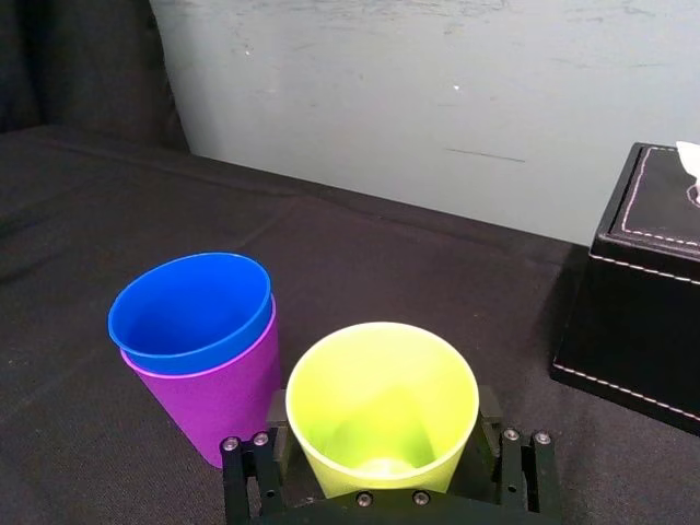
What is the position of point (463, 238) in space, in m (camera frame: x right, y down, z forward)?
(0.091, -0.026, 0.361)

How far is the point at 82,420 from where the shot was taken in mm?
238

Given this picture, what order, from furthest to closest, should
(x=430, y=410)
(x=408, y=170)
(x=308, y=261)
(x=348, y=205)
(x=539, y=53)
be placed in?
(x=408, y=170)
(x=539, y=53)
(x=348, y=205)
(x=308, y=261)
(x=430, y=410)

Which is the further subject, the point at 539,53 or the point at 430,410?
the point at 539,53

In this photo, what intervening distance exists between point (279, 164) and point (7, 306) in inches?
23.62

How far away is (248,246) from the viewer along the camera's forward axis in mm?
373

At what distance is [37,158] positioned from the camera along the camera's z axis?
58.6 centimetres

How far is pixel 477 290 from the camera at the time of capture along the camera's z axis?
0.31 m

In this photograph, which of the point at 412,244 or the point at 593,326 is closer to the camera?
the point at 593,326

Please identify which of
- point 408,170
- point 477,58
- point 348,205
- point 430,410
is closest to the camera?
point 430,410

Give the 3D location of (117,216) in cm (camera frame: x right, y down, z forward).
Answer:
(-24.0, -5.4, 43.5)

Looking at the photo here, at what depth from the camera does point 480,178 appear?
0.64 meters

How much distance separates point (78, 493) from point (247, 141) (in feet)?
2.54

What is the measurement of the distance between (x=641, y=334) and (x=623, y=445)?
2.25 inches

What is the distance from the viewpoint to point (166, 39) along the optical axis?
0.86 metres

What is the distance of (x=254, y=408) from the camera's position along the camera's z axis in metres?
0.18

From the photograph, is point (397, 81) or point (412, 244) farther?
point (397, 81)

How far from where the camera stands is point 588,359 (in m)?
0.22

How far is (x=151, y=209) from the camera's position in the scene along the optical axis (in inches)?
17.39

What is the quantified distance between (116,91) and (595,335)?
2.486ft

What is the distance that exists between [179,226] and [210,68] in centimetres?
56.3

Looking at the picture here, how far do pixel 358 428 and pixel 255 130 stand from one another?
0.77 m

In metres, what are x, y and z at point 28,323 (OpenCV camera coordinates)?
(-0.234, 0.039, 0.307)
